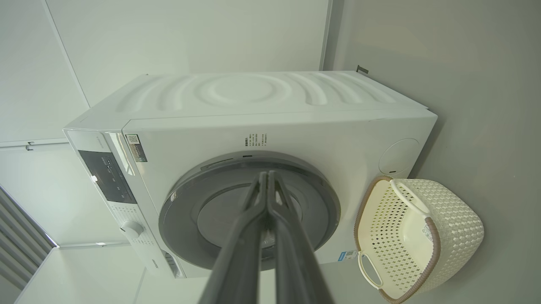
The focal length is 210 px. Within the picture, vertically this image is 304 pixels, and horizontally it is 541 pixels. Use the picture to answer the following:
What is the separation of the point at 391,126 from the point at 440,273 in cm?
30.1

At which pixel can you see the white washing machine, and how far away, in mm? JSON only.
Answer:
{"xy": [321, 135], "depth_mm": 441}

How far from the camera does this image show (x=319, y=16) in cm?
87.4

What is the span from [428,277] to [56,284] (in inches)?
72.70

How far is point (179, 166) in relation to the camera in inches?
17.37

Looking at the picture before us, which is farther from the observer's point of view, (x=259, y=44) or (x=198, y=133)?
(x=259, y=44)

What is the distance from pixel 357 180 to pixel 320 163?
12.7cm

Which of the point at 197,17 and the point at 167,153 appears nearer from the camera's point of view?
the point at 167,153

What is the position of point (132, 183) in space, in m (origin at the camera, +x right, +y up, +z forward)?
(-0.299, -0.070, 0.452)

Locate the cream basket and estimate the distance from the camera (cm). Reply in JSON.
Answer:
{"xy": [416, 236], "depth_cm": 56.7}

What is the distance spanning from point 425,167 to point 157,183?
0.665m

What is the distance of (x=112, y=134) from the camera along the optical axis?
0.382 meters

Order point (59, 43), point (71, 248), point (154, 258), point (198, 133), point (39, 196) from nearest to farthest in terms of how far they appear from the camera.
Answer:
1. point (198, 133)
2. point (154, 258)
3. point (59, 43)
4. point (39, 196)
5. point (71, 248)

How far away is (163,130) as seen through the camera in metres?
0.389

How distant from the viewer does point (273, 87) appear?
57.9cm

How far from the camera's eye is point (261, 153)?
441 millimetres

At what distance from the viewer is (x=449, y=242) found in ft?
1.183

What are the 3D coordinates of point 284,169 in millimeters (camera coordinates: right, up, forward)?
(34, -38, 438)

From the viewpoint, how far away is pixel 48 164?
41.49 inches
